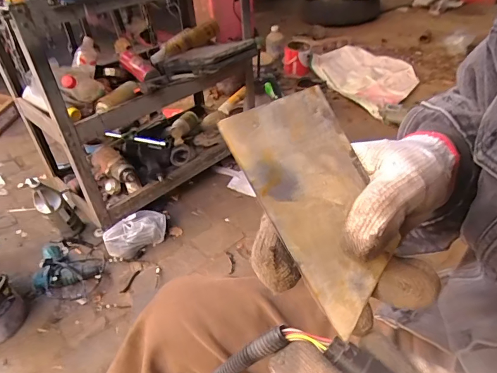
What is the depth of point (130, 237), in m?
1.141
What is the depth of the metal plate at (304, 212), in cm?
20.9
